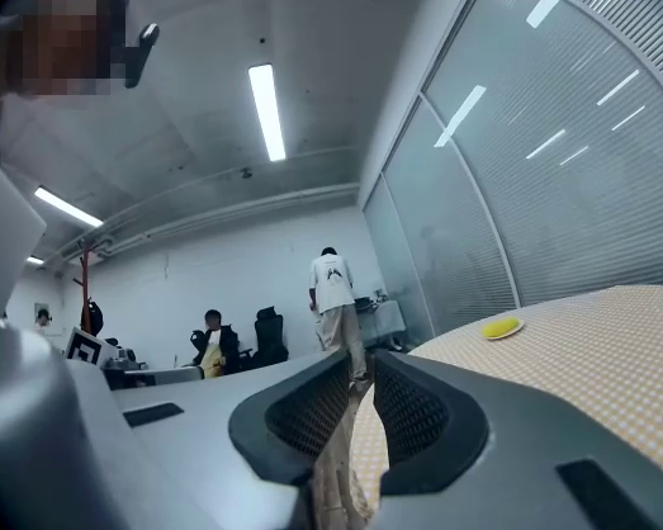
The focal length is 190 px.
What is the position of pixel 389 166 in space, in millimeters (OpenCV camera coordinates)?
(631, -1104, 1920)

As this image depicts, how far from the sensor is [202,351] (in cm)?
221.2

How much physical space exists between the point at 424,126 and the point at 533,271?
4.322ft

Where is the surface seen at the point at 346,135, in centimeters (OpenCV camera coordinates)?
(20.0, -214.5, 278.1)

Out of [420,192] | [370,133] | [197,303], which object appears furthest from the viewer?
[197,303]

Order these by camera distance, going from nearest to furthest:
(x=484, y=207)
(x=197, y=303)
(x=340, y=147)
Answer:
(x=484, y=207) → (x=340, y=147) → (x=197, y=303)

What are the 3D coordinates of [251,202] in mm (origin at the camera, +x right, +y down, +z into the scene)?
(-1244, -949, 2811)

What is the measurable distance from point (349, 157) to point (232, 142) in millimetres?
1889

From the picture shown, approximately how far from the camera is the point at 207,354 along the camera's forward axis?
2090mm

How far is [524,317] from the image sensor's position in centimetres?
52.0

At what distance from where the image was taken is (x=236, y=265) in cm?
311.8

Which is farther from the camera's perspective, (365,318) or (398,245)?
(365,318)

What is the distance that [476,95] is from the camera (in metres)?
0.678

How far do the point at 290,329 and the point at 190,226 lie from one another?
237.2cm

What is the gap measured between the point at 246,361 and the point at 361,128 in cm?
352.6

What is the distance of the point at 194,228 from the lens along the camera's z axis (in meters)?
2.977

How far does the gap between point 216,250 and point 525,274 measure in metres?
3.925

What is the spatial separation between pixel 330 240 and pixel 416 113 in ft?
7.420

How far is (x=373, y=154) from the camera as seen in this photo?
2.178m

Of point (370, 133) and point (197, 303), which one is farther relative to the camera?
point (197, 303)

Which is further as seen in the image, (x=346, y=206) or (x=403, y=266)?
(x=346, y=206)

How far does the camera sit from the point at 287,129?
2.546 metres

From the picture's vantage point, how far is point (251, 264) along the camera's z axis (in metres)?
3.126
